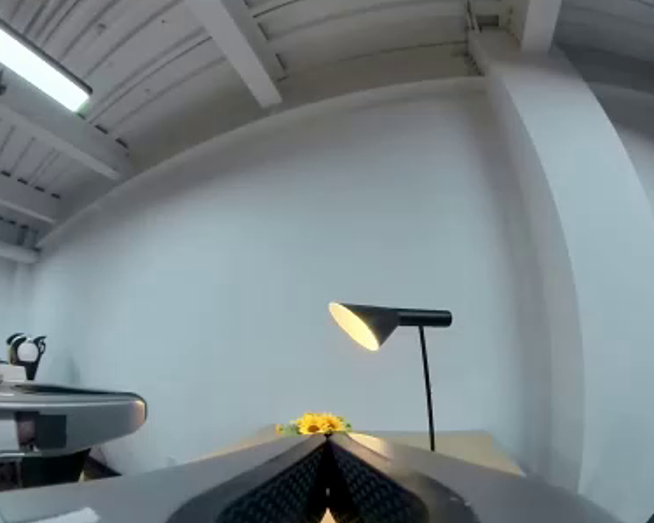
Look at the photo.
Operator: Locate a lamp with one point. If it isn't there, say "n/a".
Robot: (x=386, y=325)
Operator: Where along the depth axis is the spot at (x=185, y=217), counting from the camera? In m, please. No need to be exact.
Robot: 1.92
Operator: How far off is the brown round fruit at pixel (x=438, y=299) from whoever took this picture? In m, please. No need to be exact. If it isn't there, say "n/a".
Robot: n/a
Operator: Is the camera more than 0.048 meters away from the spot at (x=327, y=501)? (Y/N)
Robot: Y
